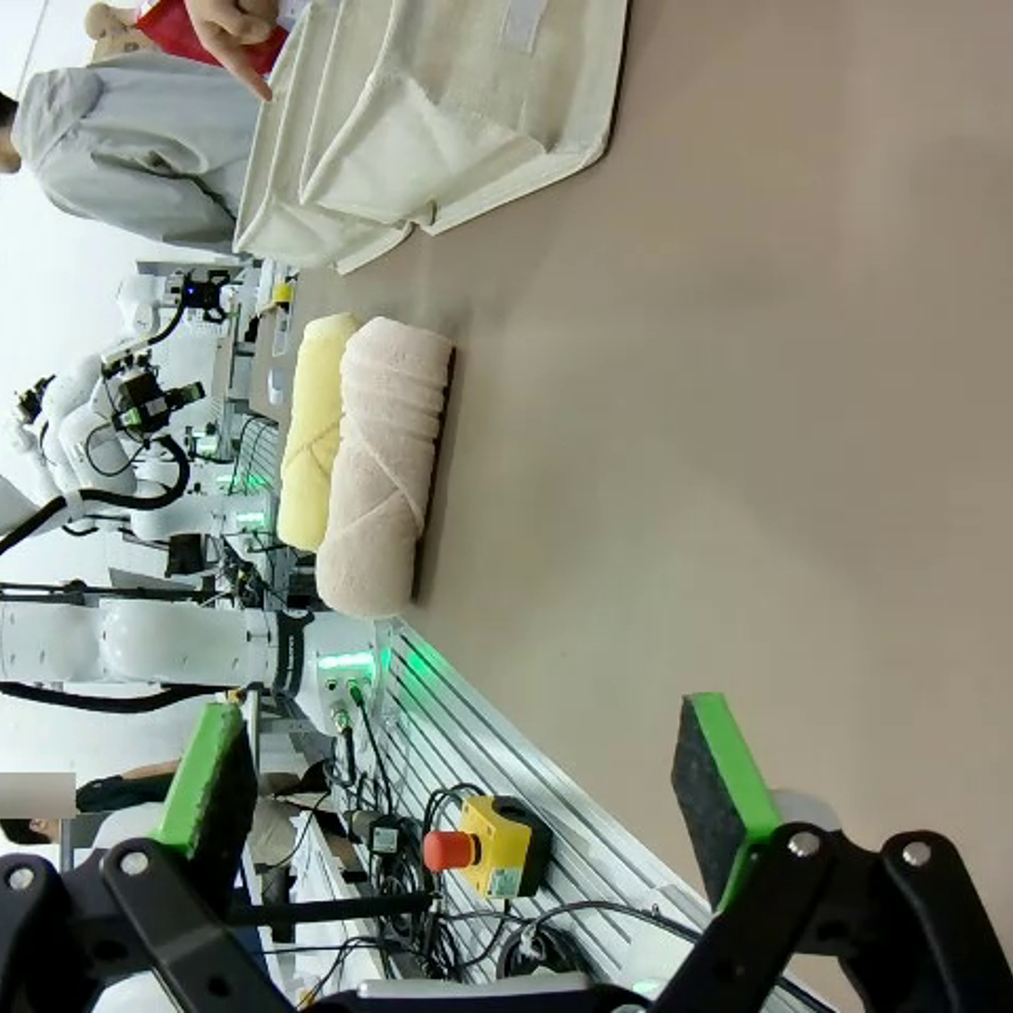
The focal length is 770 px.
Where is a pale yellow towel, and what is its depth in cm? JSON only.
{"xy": [317, 391], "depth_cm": 68.9}
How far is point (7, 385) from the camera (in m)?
4.523
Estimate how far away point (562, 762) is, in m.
0.383
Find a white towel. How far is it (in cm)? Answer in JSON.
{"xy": [393, 359], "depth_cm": 52.6}
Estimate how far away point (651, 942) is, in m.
0.501
